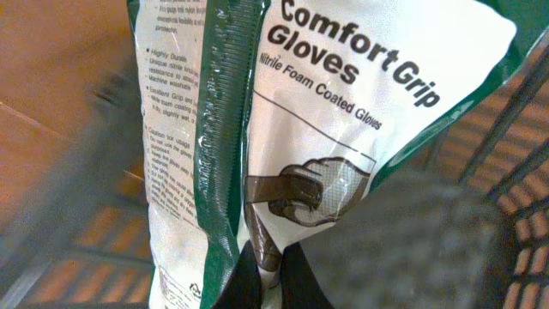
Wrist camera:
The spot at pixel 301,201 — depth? Depth: 8.5cm.
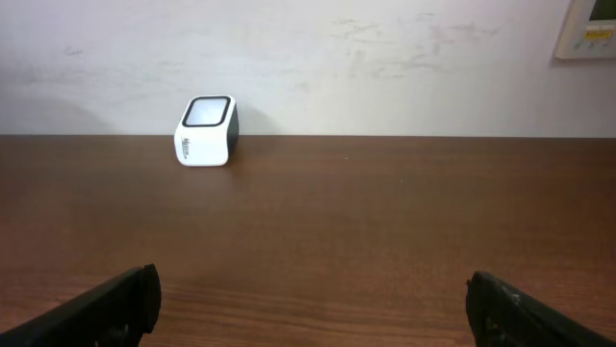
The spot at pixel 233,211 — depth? Depth: 41.8cm.
